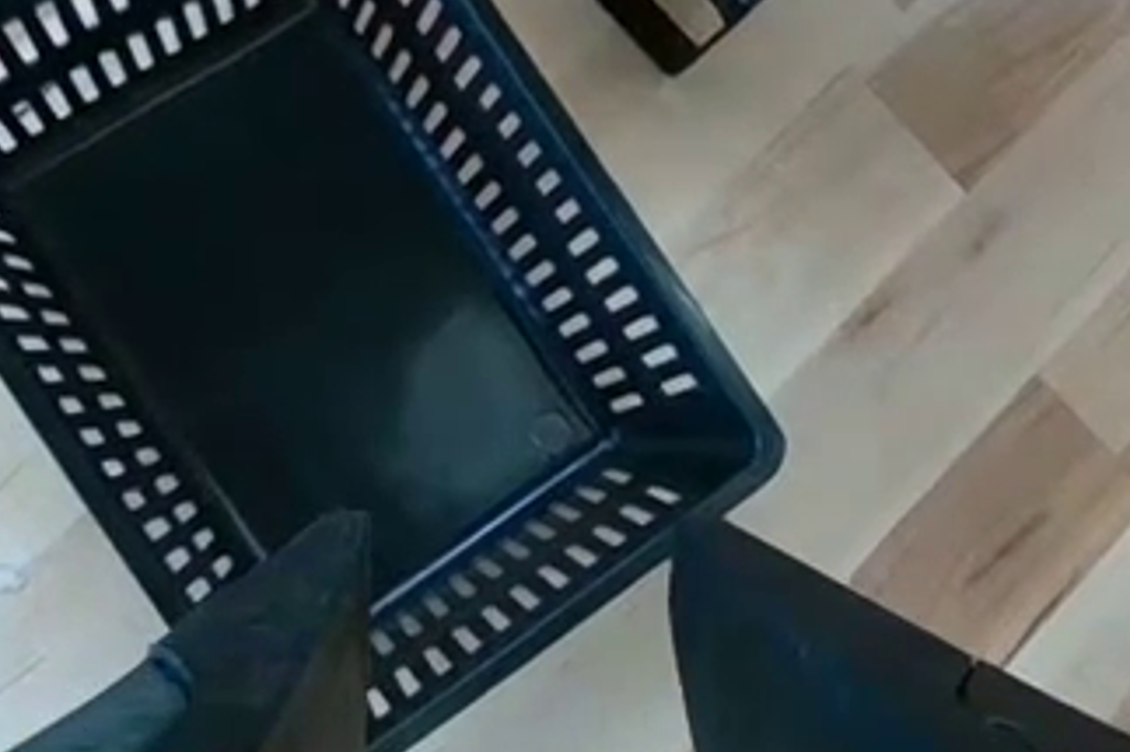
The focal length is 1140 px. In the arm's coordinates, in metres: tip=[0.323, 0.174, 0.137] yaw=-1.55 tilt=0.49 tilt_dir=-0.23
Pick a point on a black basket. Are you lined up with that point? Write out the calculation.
Black basket: pixel (271, 225)
Where the gripper would land: (401, 543)
Error right in the picture ≈ -0.030 m
Error up in the picture ≈ 0.071 m
Picture right, in the arm's axes = (cos(yaw), sin(yaw)) = (cos(-1.55), sin(-1.55)) = (0.021, -1.000)
Picture up, in the arm's axes = (-sin(yaw), cos(yaw)) = (1.000, 0.021)
Move = error right · picture right + error up · picture up = -0.030 · (0.021, -1.000) + 0.071 · (1.000, 0.021) = (0.070, 0.031) m
Goal = tip + move = (0.323, 0.174) + (0.070, 0.031) = (0.393, 0.205) m
Distance to move = √(0.070² + 0.031²) = 0.077 m
Lined up (within 0.02 m)? 0.077 ≥ 0.02, so no
